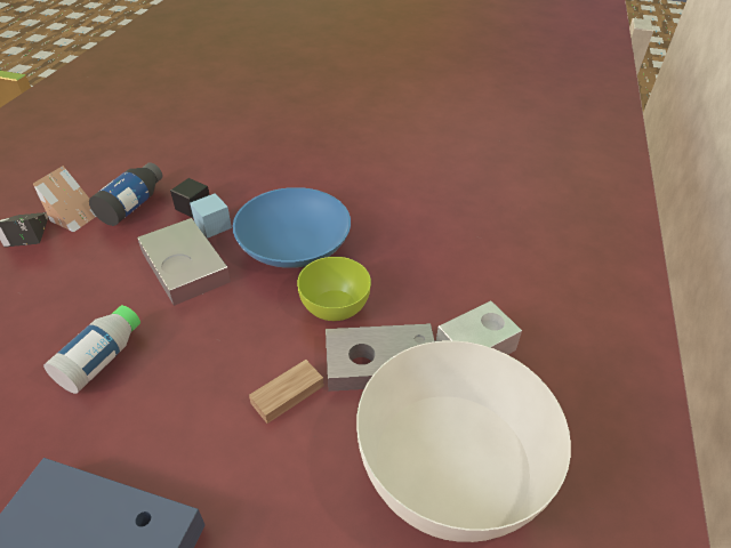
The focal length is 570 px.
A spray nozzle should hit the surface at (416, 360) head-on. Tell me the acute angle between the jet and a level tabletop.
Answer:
About 9 deg.
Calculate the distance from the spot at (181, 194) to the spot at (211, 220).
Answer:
About 67 mm.
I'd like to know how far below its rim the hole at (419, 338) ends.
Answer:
About 4 mm.
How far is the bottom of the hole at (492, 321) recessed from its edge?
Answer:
About 13 mm.
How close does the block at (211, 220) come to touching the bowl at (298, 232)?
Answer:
About 20 mm.
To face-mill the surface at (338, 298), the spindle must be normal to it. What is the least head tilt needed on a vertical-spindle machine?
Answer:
About 0 deg.
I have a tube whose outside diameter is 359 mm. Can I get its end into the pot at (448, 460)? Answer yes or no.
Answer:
No.
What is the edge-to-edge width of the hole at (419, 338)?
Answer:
About 12 mm.
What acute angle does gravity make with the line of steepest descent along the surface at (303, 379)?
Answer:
About 90 deg.
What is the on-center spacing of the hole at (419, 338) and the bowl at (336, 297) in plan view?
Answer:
About 122 mm.
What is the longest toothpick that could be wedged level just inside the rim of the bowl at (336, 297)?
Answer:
About 85 mm.
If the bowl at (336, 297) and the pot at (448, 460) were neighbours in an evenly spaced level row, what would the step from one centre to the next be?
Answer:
About 244 mm.
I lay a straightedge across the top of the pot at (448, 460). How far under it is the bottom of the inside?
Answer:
About 69 mm.
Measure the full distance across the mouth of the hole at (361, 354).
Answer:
About 29 mm.
